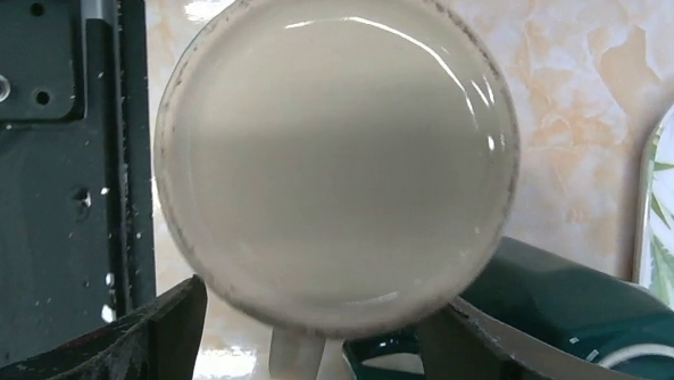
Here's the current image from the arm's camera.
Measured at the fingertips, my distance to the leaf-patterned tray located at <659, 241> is 19.7 cm.
